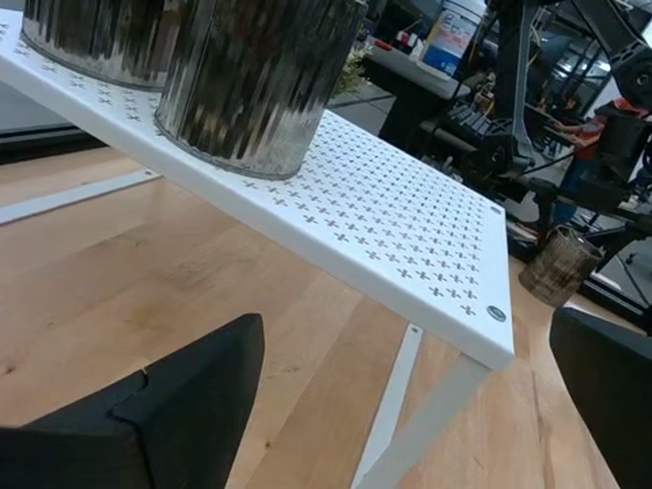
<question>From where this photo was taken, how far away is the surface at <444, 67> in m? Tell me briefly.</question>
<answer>About 1.25 metres.</answer>
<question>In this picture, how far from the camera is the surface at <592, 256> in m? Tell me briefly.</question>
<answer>The depth is 0.56 metres.</answer>
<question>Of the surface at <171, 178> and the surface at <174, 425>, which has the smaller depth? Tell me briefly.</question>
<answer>The surface at <174, 425> is nearer.</answer>
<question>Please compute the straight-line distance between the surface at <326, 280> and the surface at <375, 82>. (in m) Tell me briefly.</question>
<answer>Around 0.81 metres, point to point.</answer>
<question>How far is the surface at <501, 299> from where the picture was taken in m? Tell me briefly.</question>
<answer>The depth is 0.21 metres.</answer>
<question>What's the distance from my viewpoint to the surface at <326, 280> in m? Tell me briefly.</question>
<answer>0.43 metres from the camera.</answer>
